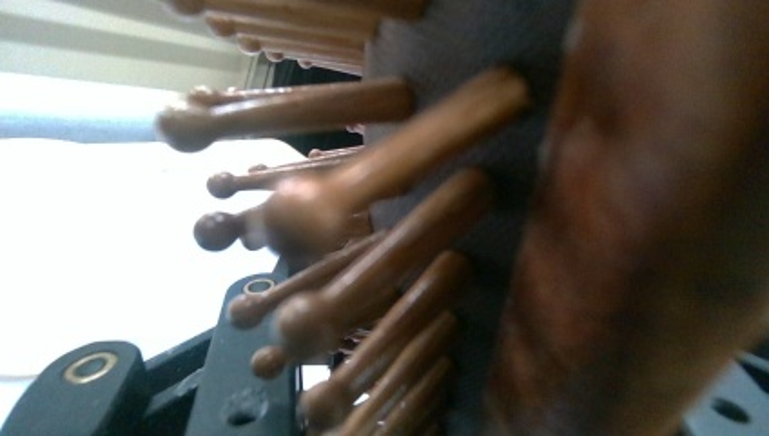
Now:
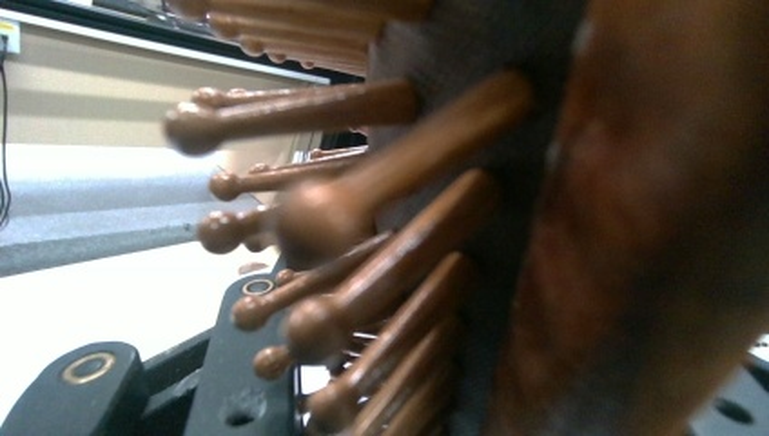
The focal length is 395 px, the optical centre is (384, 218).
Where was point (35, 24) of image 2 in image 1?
out of view
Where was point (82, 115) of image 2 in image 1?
out of view
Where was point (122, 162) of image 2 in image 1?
[47, 95]
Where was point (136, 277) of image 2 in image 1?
[14, 166]
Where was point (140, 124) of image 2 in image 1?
[66, 52]
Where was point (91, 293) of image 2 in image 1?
out of view
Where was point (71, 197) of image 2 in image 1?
out of view
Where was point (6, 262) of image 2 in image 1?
out of view
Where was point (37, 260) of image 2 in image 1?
out of view
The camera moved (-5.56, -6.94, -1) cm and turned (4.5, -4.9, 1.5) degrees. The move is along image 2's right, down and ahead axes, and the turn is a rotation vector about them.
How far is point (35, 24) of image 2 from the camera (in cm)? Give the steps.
Match in image 1: out of view, so can't triangulate
Depth by eye ≈ 106.1 cm
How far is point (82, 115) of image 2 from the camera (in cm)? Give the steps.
Match in image 1: out of view, so can't triangulate
Depth by eye ≈ 122.0 cm
